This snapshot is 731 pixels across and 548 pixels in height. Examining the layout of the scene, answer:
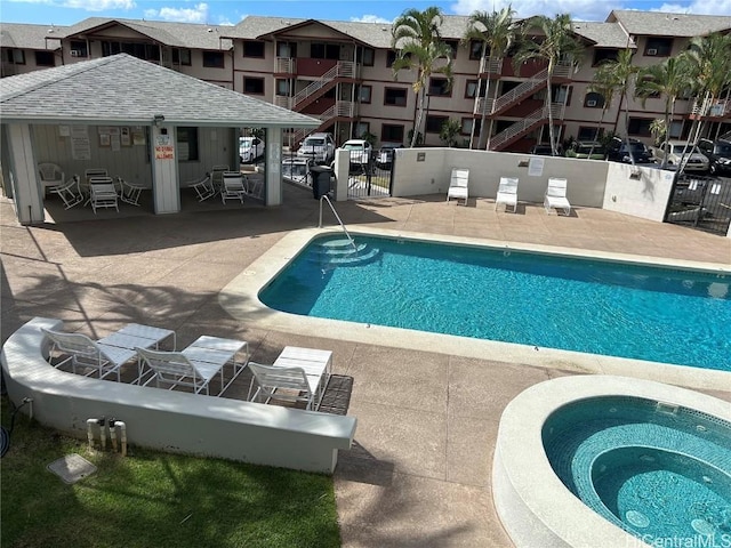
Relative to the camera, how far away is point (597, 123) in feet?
113

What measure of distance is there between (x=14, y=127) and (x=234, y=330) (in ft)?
28.1

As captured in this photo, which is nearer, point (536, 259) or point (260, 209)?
point (536, 259)

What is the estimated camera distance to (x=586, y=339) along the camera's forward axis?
937 cm

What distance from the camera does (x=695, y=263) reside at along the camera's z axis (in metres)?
13.3

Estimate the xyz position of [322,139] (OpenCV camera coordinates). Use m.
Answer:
(-2.50, -7.83, 29.73)

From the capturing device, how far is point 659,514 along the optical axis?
5.04m

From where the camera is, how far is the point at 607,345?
9180mm

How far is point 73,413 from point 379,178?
17266mm

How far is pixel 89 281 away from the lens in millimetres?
9625

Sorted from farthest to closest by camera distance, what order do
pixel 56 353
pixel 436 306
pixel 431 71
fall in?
1. pixel 431 71
2. pixel 436 306
3. pixel 56 353

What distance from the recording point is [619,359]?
7.96m

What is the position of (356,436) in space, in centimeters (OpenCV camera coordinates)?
(-10, 184, 575)

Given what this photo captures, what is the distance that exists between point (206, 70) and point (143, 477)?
38.3 meters

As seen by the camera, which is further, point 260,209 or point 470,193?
point 470,193

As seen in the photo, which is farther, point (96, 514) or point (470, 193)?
point (470, 193)

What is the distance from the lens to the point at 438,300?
1080 centimetres

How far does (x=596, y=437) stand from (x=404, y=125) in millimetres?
32782

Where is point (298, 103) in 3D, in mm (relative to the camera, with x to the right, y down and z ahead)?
(-4486, -11465, 34219)

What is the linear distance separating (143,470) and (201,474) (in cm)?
58

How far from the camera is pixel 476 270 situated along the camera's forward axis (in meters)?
12.8

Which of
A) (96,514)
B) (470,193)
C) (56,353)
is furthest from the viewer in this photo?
(470,193)

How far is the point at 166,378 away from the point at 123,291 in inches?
136
